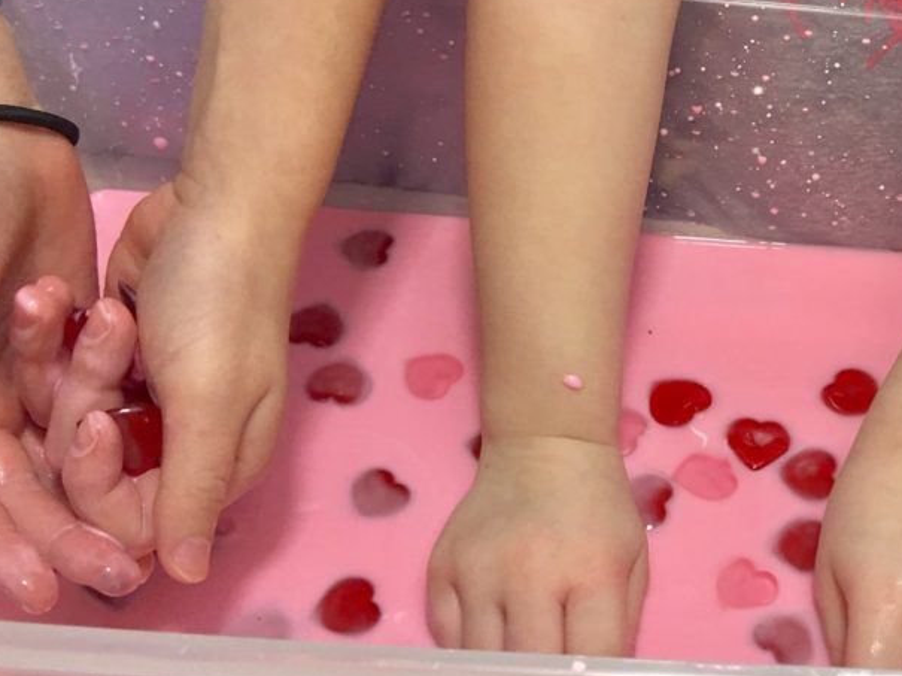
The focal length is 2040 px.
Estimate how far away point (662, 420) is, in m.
0.771
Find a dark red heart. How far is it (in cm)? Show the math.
Location: (140, 436)
Endpoints: (136, 403), (143, 472)
Apparent span = sqrt((143 - 136)^2 + (472 - 403)^2) = 69 px
Real span: about 2.3 cm
Distance = focal length * real span / apparent span = 2040 * 2.3 / 69 = 68.0 cm
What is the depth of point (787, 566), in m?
0.739
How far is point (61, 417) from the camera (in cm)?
67.4
